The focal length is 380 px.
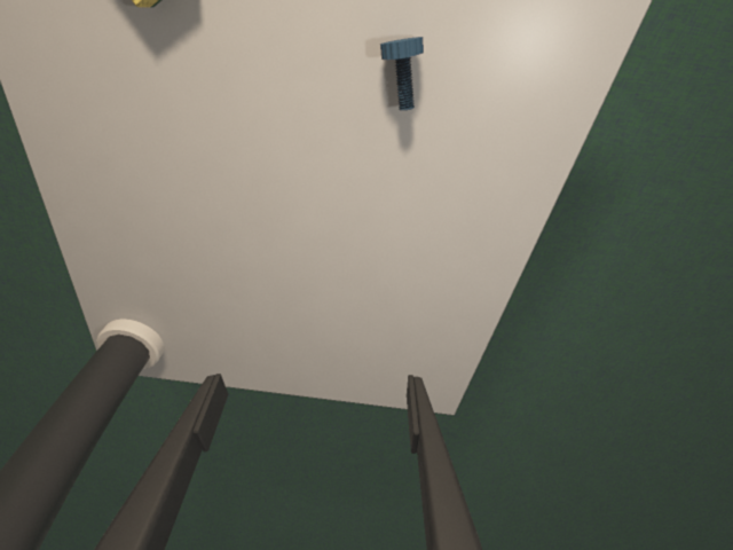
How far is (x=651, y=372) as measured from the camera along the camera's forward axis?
1771mm

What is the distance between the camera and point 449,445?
2.16m

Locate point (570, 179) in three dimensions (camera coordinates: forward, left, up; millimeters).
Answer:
(1257, -684, 320)

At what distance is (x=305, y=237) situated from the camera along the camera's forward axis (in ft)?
1.55

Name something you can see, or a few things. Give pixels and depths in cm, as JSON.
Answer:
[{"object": "bolt", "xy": [403, 65], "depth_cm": 34.1}]

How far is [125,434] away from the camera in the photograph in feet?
7.20

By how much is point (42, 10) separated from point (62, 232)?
0.809 feet

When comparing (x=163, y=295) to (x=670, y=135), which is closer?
(x=163, y=295)

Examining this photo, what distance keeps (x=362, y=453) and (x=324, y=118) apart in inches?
86.91

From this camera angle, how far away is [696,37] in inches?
40.29

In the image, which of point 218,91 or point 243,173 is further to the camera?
point 243,173

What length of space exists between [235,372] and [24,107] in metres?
0.43

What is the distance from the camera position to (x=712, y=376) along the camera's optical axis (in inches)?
69.77

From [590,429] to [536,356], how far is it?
2.269 ft

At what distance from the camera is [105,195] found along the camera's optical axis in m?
0.45

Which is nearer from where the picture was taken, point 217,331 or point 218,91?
point 218,91

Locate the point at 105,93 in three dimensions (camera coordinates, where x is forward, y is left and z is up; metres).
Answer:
(0.383, 0.266, 0.185)

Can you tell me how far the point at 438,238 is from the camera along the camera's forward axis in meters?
0.47
